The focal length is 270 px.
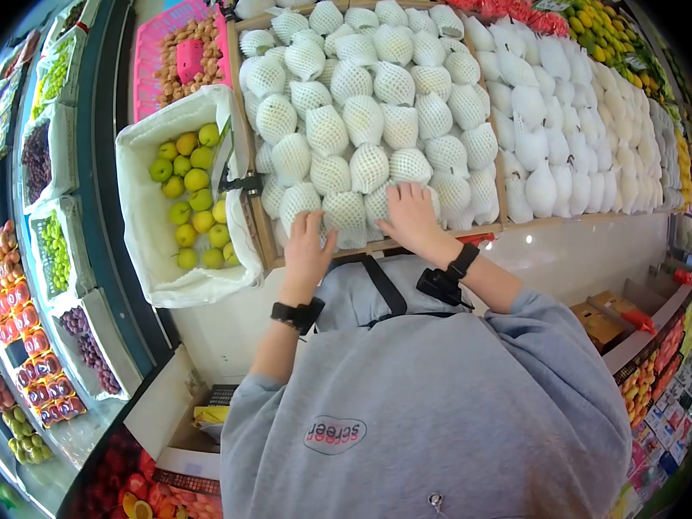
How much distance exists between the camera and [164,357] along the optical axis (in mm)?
1117

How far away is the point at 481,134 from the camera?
17.45 inches

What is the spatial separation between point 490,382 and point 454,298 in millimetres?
190

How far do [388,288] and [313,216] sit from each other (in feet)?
0.527

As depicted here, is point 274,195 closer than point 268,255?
Yes

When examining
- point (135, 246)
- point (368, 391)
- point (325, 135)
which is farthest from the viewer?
point (135, 246)

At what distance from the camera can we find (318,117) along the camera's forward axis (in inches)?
16.75

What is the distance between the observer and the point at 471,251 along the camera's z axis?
1.170 ft

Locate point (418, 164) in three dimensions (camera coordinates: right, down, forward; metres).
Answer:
(0.130, -0.171, 0.444)

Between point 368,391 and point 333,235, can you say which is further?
point 333,235

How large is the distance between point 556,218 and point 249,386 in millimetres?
860

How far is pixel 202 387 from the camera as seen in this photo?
1.430 m

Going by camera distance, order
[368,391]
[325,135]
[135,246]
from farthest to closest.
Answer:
[135,246], [325,135], [368,391]

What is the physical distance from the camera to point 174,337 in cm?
126.2

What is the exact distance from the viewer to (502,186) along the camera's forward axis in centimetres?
54.4

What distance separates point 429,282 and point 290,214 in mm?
268

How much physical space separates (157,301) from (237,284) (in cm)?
22.2

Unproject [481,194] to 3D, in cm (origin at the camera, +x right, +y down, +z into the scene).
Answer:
(27.8, -13.7, 48.4)

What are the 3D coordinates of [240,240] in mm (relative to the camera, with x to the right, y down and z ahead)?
(-204, -40, 486)

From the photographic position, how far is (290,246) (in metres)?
0.421

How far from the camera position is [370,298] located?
0.399 m

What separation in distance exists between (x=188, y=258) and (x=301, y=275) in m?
0.459

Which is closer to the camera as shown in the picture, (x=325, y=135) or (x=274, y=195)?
(x=325, y=135)
